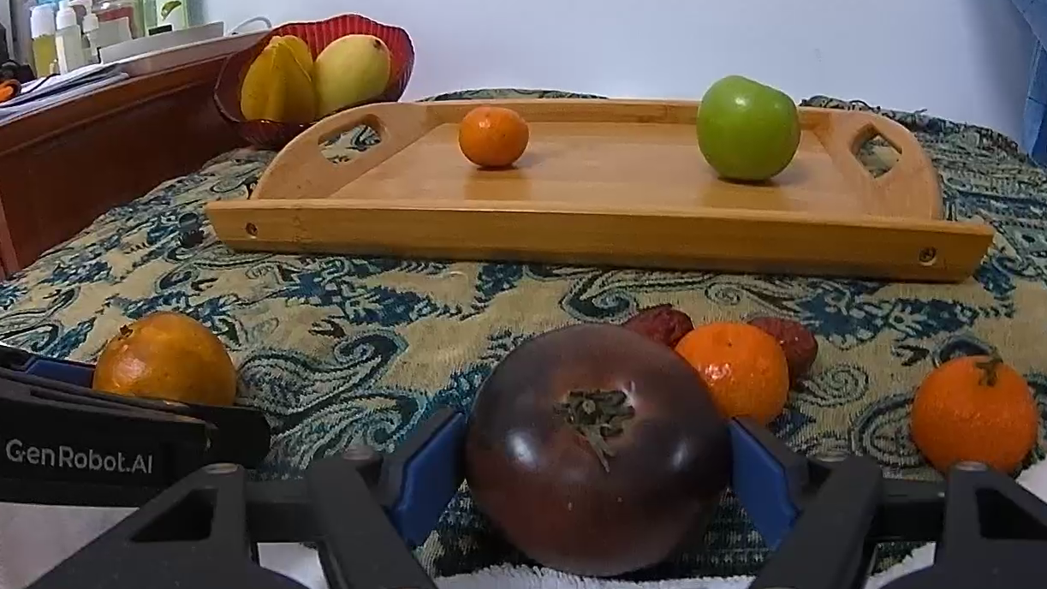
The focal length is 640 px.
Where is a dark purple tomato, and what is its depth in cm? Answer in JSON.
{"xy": [597, 461], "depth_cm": 11.2}
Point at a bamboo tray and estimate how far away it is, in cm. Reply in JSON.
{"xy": [603, 229], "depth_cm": 26.3}
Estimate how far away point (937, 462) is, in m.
0.161
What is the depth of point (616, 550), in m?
0.113
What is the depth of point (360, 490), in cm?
8.4
